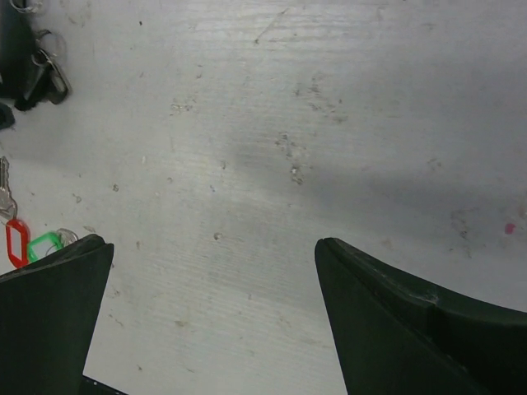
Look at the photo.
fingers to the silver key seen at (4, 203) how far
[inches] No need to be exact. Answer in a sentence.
Measured from the fingertips, the silver key seen at (4, 203) is 9 inches away.
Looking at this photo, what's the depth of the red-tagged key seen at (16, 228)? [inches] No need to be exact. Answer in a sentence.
In camera coordinates, the red-tagged key seen at (16, 228) has a depth of 12 inches.
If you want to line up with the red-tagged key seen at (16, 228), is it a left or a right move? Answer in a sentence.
To bring the tool in line with the red-tagged key seen at (16, 228), nudge it left.
